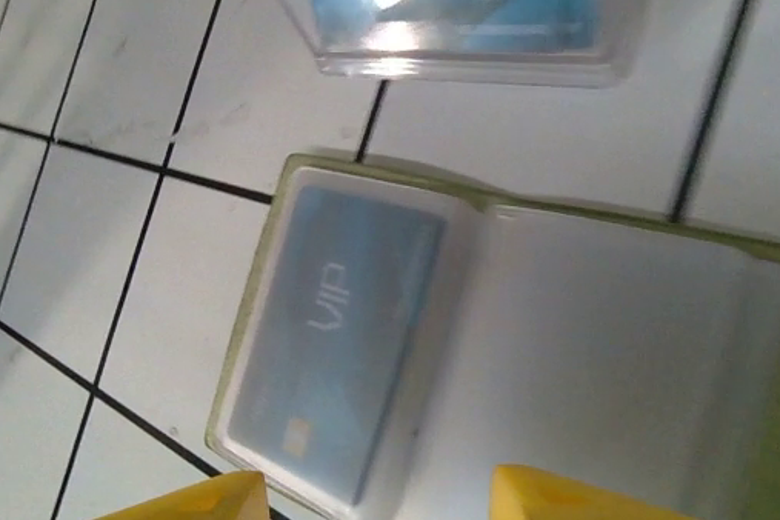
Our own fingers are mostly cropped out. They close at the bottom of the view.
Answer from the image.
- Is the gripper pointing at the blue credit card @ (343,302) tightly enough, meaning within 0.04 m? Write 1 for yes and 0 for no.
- 1
